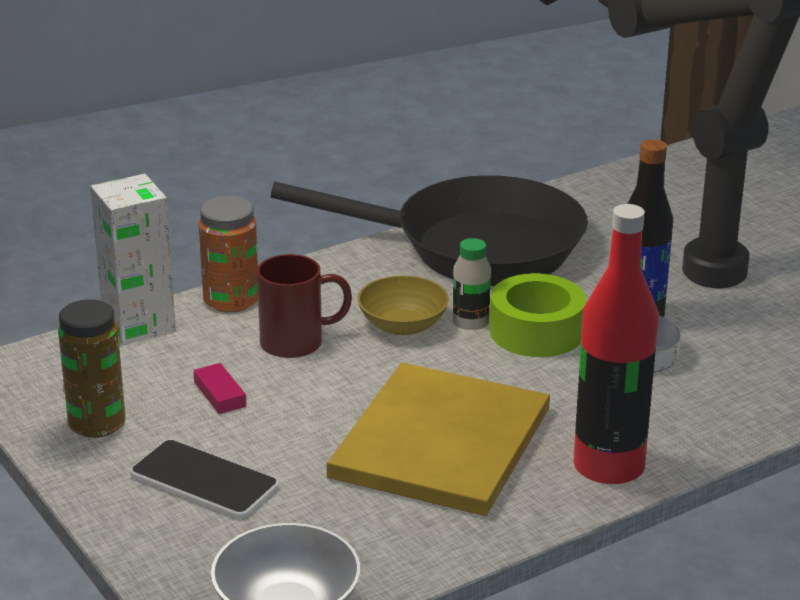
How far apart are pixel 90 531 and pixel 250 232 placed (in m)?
0.468

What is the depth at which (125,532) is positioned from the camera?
179.4cm

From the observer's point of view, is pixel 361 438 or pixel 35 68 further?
pixel 35 68

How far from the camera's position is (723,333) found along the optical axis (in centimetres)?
212.7

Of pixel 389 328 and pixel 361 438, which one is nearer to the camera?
pixel 361 438

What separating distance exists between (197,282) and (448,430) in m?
2.057

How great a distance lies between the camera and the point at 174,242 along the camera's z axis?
13.321ft

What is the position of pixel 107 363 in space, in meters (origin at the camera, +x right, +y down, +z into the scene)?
(-0.309, 0.067, 1.891)

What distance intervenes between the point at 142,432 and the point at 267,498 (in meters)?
0.185

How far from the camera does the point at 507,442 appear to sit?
1897 mm

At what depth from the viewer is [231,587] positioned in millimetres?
1697

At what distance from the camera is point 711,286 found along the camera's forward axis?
221.4 cm

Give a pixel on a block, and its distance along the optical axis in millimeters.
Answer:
[219, 388], 1990 millimeters

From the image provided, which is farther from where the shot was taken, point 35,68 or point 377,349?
point 35,68

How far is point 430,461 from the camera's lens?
1.867m

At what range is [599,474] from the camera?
186.5 centimetres

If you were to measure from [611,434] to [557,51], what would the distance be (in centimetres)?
330.8

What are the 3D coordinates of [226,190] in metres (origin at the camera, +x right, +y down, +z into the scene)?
(-0.415, -0.262, 4.284)

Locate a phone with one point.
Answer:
(205, 478)
